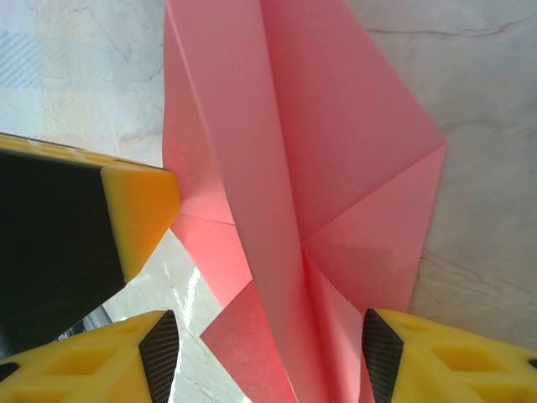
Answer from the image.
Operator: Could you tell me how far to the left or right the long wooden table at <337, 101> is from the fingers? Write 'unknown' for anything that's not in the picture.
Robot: unknown
